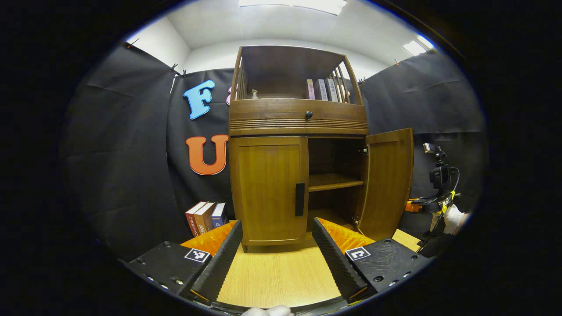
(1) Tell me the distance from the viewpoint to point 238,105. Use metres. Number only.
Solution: 0.435
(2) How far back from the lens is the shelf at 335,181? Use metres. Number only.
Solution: 0.564
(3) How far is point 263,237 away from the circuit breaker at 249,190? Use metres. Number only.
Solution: No circuit breaker visible.
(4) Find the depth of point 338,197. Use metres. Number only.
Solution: 0.756
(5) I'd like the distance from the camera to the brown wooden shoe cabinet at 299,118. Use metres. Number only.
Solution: 0.458
